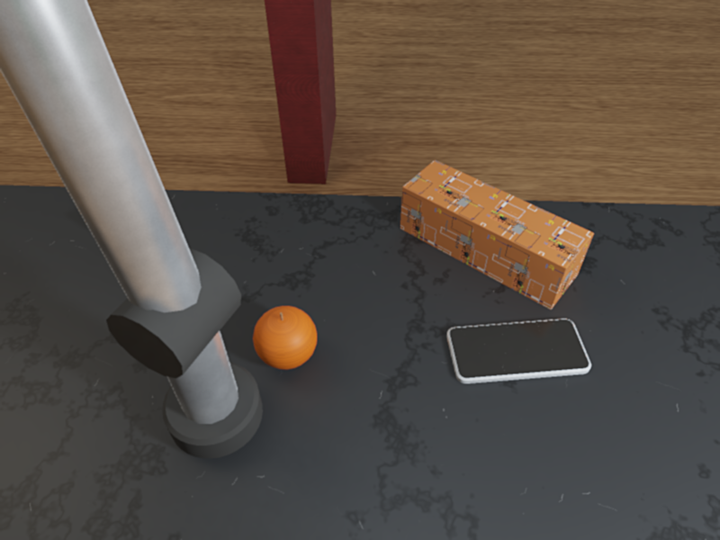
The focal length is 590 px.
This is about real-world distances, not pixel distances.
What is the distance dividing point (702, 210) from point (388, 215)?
0.421 m

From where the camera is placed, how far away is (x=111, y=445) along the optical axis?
1.852 ft

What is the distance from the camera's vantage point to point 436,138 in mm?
2393

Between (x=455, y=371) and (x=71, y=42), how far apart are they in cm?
45.7

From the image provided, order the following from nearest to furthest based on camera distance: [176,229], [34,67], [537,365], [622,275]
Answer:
[34,67] < [176,229] < [537,365] < [622,275]

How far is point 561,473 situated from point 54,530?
456 mm

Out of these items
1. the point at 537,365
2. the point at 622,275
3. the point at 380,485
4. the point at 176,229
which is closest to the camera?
the point at 176,229

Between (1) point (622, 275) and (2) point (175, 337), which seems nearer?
(2) point (175, 337)

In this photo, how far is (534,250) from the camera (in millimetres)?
637

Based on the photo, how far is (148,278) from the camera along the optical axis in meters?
0.397

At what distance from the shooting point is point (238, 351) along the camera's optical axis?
0.637m

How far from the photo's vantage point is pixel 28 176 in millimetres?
2246

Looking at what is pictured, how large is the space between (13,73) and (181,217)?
49.5 cm

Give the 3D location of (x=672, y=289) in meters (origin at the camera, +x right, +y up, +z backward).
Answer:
(0.369, -0.023, -0.691)

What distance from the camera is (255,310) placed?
676mm

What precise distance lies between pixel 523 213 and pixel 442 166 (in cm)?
12.4

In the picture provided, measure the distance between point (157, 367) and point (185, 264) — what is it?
9.5 centimetres

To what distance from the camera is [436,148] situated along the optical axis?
2.347 meters

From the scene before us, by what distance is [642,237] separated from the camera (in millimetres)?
751

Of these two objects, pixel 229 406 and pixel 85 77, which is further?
pixel 229 406

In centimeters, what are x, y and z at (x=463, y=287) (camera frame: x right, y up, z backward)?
(12.3, -2.1, -69.6)

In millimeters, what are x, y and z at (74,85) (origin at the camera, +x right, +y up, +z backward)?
(-148, 95, -302)

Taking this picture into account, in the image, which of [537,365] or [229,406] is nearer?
[229,406]
